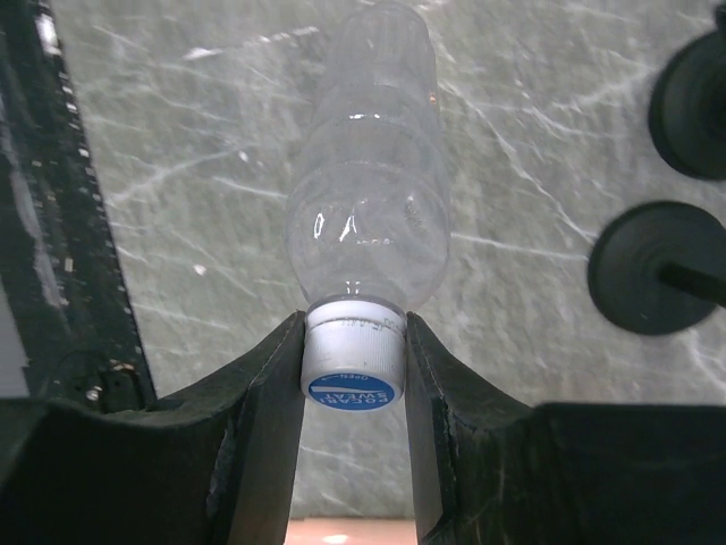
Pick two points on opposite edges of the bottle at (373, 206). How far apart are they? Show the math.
Real size ≈ 5.6 cm
Opposite edges: (288, 206), (448, 206)
Size in pixels = 448 − 288 = 160 px
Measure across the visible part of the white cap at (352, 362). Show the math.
Real size ≈ 3.3 cm
Opposite edges: (352, 410), (354, 300)
Size in pixels = √((354 − 352)² + (410 − 300)²) = 110 px
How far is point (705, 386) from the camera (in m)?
0.379
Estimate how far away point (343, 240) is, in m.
0.141
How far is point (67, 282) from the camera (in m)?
0.402
